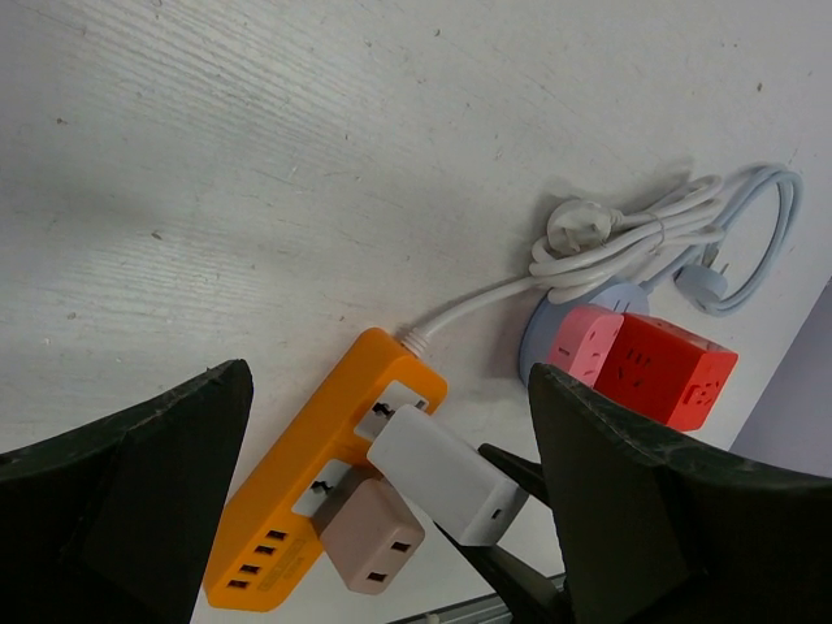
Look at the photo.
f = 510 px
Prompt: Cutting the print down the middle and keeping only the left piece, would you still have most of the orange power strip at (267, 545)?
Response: yes

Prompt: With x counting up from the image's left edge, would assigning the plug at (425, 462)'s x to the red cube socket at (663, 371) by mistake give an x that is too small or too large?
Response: too small

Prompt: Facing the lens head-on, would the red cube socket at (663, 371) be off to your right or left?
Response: left

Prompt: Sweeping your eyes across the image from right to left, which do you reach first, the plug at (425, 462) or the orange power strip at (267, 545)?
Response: the plug

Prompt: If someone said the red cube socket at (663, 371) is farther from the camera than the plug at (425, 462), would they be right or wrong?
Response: right

